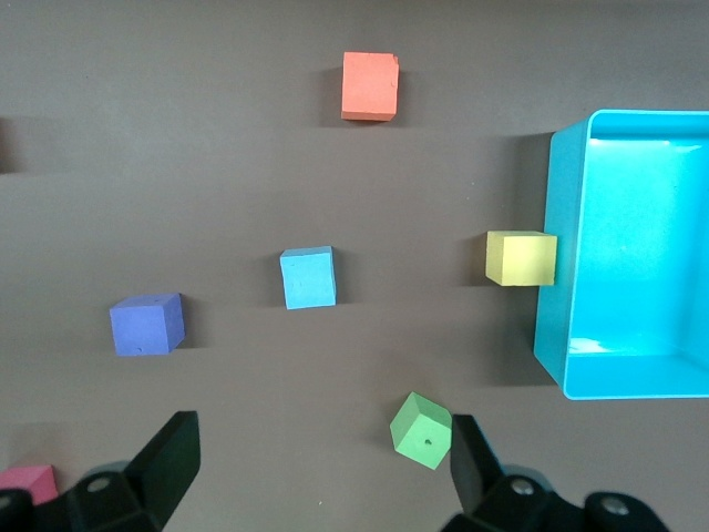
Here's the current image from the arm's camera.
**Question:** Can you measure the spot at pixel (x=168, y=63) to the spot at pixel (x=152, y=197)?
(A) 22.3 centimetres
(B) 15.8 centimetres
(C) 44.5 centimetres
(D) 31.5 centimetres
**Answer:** (B) 15.8 centimetres

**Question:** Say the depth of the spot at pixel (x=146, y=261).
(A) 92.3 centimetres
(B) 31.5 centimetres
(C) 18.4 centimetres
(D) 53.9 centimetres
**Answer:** (D) 53.9 centimetres

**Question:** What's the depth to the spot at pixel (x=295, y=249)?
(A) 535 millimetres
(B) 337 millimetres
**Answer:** (A) 535 millimetres

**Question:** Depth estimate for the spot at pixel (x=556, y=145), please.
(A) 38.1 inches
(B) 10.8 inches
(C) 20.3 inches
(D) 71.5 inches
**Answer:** (C) 20.3 inches

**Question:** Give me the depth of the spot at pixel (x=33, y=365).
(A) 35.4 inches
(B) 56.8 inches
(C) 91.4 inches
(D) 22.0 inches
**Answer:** (D) 22.0 inches

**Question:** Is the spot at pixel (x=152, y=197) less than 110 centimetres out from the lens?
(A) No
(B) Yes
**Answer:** (B) Yes

